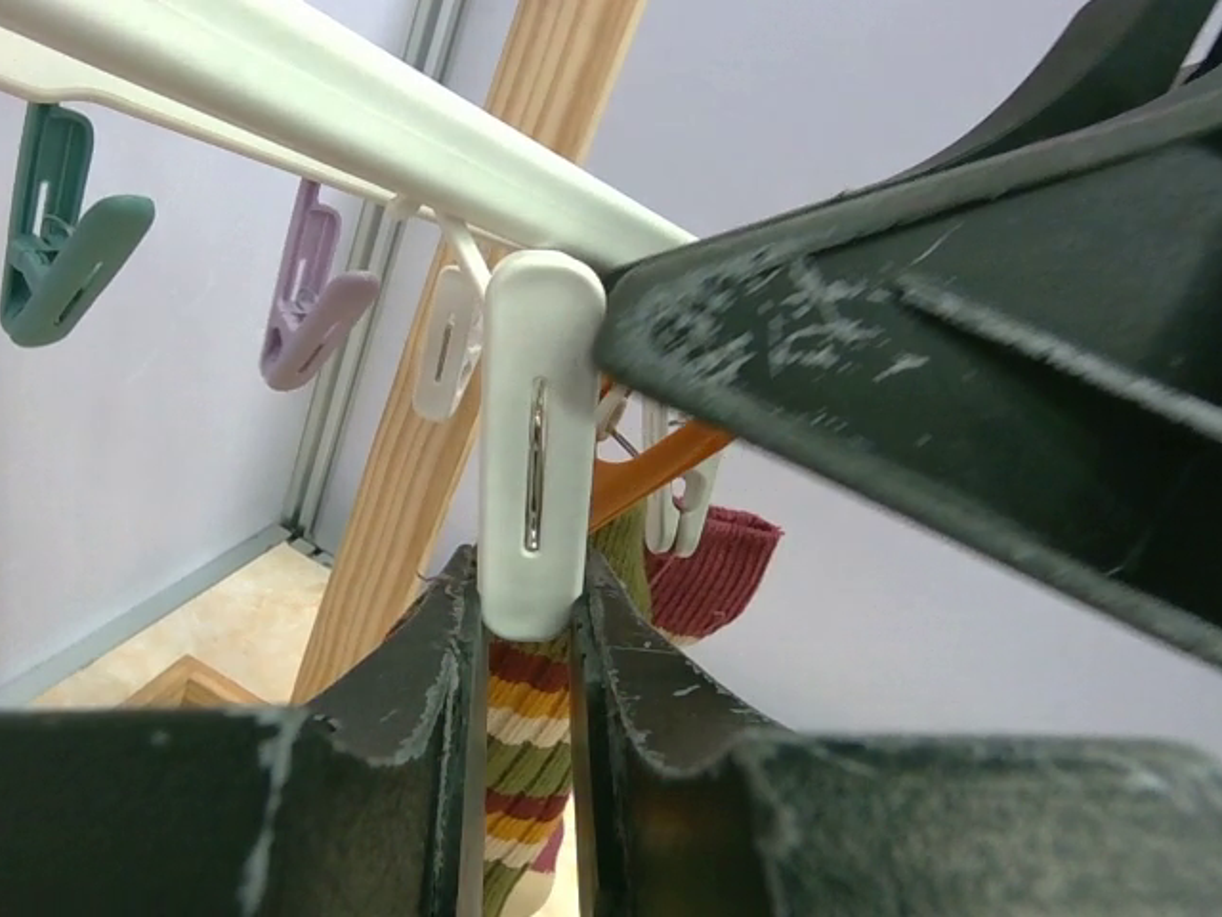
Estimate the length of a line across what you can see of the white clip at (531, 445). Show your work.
Physical size ≈ 1.4 cm
Edge pixels: (482, 442), (594, 449)
Size in the image = √((594 - 482)² + (449 - 442)²) = 112 px
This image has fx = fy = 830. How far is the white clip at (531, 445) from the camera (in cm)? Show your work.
Distance from the camera = focal length · physical size / size in the image = 830 · 1.4 / 112 = 10.4 cm
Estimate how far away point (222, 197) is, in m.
0.565
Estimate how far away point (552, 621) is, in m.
0.117
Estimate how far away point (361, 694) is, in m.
0.082
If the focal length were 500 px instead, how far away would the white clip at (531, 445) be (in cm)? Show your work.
Distance from the camera = focal length · physical size / size in the image = 500 · 1.4 / 112 = 6.2 cm
